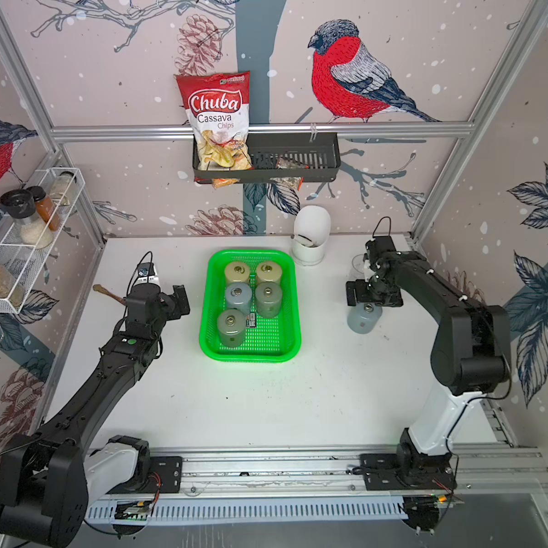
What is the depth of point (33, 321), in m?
0.894
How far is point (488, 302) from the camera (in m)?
0.934
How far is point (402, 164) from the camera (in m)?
1.086
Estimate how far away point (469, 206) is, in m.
0.984
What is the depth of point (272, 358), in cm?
81.3
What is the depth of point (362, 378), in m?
0.899
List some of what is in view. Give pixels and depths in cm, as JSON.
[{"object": "blue-grey tea canister", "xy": [238, 295], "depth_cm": 95.1}, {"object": "white pale spice bottle", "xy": [62, 185], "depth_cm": 87.3}, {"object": "orange spice bottle", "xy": [45, 208], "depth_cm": 76.5}, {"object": "iridescent butter knife", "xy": [96, 287], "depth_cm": 108.2}, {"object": "snack packet in black shelf", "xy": [296, 182], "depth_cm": 91.1}, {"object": "green plastic mesh basket", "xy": [212, 303], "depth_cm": 93.4}]
